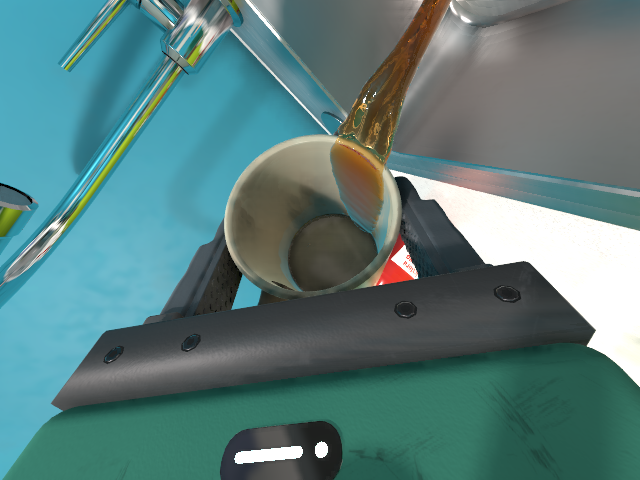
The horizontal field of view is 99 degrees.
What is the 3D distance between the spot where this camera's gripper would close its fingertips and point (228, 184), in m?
0.313

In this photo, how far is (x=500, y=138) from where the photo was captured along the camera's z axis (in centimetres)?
22.7

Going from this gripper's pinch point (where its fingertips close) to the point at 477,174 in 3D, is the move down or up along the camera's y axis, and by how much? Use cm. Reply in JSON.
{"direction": "up", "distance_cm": 4.1}

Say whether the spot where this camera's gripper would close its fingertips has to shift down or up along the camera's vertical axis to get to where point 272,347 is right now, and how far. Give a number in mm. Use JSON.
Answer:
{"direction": "down", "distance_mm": 40}

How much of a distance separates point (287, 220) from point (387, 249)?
96mm

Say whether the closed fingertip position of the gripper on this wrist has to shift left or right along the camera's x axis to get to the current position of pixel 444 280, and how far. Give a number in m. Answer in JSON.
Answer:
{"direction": "right", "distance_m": 0.031}

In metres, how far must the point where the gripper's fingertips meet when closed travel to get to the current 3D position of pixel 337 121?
0.239

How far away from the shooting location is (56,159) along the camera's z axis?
33.5cm

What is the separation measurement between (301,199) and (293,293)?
0.086 m

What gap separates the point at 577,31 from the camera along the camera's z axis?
0.717 feet

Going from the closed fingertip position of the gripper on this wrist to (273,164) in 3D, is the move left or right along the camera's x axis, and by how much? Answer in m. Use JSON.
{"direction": "left", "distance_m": 0.022}

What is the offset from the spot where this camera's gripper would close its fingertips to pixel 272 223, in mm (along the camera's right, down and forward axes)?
(-28, 6, 20)

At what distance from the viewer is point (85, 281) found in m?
0.397

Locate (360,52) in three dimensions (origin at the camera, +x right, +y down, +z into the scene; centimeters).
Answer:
(4.5, -21.0, 30.4)

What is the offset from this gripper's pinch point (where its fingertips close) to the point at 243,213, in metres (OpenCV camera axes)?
(-0.036, 0.003, -0.015)

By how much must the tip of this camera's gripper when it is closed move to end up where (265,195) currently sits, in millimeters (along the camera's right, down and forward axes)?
(-28, -8, 0)

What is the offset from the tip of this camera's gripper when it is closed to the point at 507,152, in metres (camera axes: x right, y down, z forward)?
(0.151, -0.053, 0.064)

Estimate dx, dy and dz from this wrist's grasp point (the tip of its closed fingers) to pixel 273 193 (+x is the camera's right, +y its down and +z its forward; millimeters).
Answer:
(-25, -10, 5)

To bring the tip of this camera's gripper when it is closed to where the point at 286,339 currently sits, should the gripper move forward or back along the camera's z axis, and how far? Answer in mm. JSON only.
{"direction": "back", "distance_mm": 93}

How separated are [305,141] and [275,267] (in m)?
0.079
